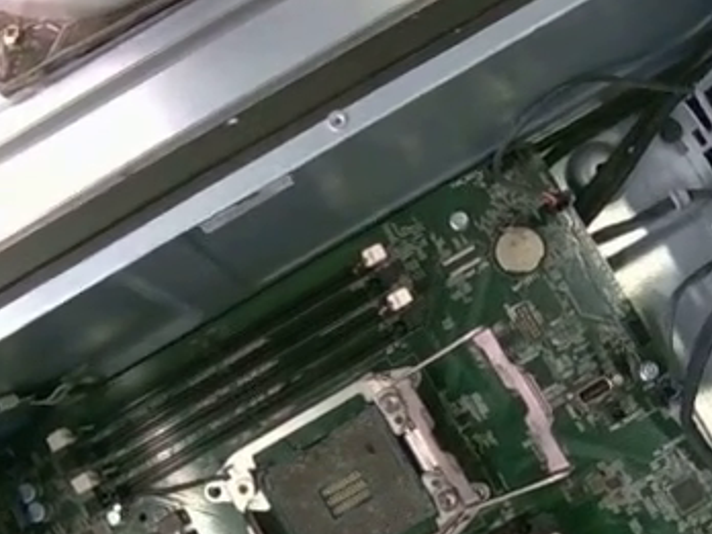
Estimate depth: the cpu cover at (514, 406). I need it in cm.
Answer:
approximately 33.3 centimetres
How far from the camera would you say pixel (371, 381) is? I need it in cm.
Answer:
approximately 33.5 centimetres
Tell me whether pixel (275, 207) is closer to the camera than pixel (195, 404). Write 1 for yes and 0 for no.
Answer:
1
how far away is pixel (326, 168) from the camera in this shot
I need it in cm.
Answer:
approximately 25.0 centimetres
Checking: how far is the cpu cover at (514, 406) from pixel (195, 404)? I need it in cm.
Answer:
approximately 13.3 centimetres
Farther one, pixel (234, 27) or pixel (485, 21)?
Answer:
pixel (234, 27)
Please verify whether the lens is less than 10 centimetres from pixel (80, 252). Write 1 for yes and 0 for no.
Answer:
0
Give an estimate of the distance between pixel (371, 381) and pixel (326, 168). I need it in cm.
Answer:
approximately 11.6 centimetres
